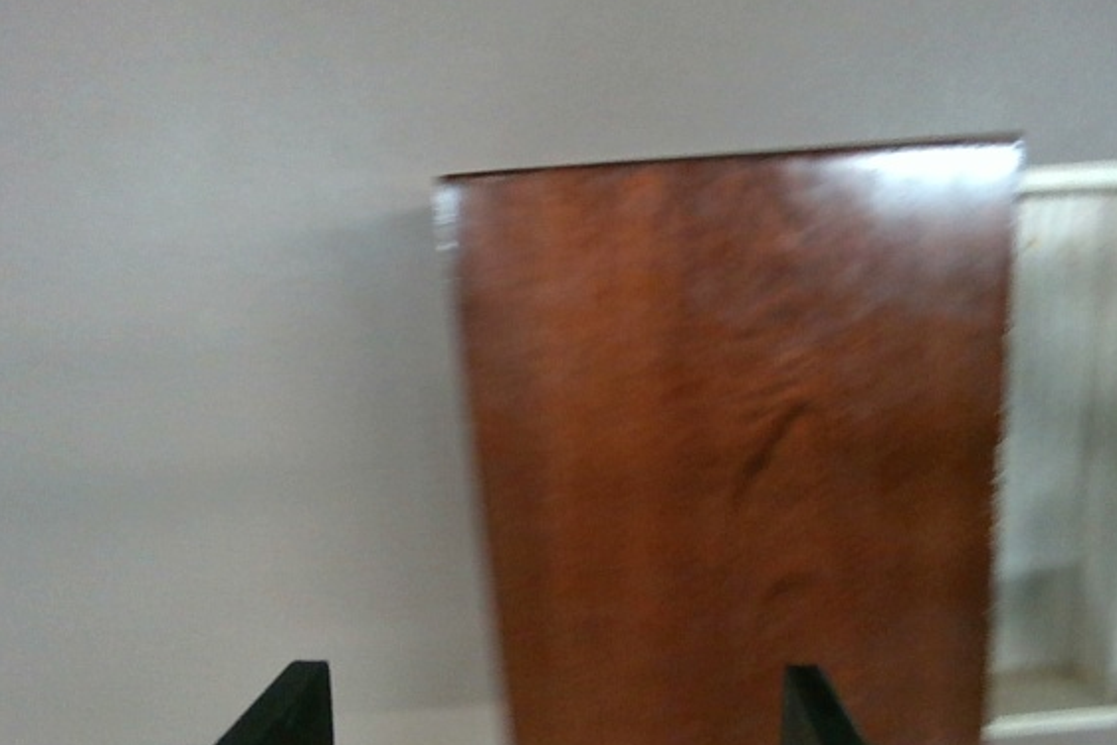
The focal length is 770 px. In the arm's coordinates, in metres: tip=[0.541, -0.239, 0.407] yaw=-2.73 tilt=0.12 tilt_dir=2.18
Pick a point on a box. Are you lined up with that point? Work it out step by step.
Box: at (739, 468)
Spot straight below the gripper: (572, 459)
Error right in the image: about 0.080 m
Error up in the image: about -0.007 m
Image right, in the arm's axes = (cos(yaw), sin(yaw)) = (cos(-2.73), sin(-2.73)) = (-0.916, -0.400)
Image up, in the arm's axes = (-sin(yaw), cos(yaw)) = (0.400, -0.916)
Move = error right * image right + error up * image up = 0.080 * (-0.916, -0.400) + (-0.007) * (0.400, -0.916) = (-0.076, -0.026) m
Goal = tip + move = (0.541, -0.239) + (-0.076, -0.026) = (0.465, -0.265) m
Distance to move = sqrt((-0.076)^2 + (-0.026)^2) = 0.080 m
Lined up (within 0.02 m)? 0.080 >= 0.02, so no
